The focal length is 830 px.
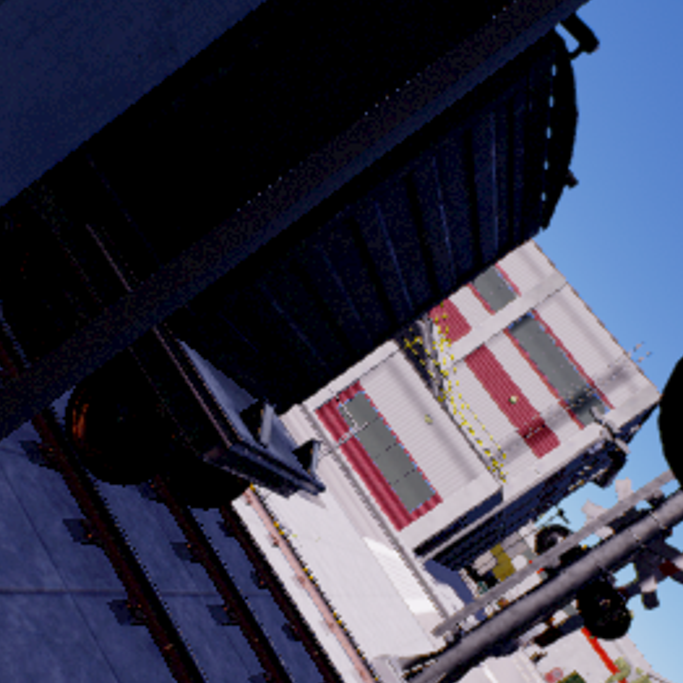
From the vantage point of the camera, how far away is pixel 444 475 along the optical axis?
123 ft

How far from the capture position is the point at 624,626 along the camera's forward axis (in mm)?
13337

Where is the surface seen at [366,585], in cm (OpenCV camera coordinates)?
(52, 540, 1760)

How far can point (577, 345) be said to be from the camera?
46.1 metres

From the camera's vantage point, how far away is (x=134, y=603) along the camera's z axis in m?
5.94

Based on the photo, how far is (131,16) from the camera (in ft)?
13.1

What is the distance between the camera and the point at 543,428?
148ft

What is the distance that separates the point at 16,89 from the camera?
12.8ft

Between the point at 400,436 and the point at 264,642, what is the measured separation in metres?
30.8

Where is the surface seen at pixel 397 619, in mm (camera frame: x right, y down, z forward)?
(1268, 6478, 18493)

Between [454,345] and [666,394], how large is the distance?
146 feet

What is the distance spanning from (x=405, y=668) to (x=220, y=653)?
6.53 m

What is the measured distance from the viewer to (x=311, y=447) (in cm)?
802

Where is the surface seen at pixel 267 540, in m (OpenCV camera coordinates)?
(-1.09, 2.96, 11.77)

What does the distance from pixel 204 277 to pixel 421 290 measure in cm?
400

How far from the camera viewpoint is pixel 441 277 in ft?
27.8
